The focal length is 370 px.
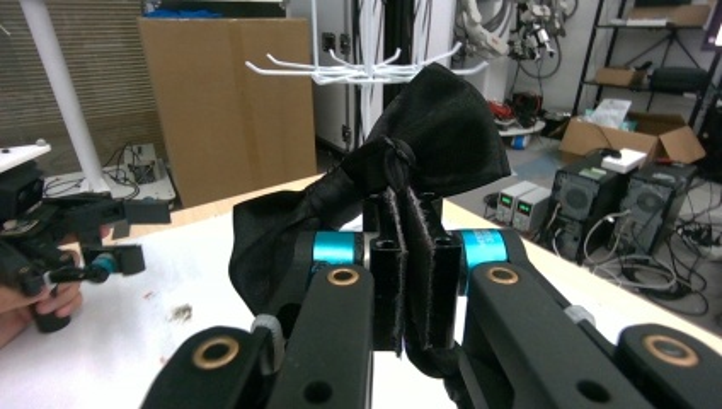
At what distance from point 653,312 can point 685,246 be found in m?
1.71

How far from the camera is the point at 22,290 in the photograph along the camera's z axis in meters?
0.25

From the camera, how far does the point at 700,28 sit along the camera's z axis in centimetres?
236.7

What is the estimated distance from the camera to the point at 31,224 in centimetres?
29.3

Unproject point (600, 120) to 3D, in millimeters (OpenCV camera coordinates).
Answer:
(1526, -533, 2342)

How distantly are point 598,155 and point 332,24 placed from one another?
5.242ft

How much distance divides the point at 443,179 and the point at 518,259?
0.05m

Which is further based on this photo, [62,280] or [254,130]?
[254,130]

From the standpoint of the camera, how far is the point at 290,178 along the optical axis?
2075 mm

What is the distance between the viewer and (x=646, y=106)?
2.61 metres

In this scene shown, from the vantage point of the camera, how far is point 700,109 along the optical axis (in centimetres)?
224.3

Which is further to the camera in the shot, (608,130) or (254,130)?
(608,130)

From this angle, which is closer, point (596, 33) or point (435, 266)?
point (435, 266)

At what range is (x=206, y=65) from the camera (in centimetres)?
164.8

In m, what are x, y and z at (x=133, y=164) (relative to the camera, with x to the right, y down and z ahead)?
(-1.229, -0.213, 1.992)

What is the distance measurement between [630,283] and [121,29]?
2996 mm

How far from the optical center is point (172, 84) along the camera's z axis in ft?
5.35
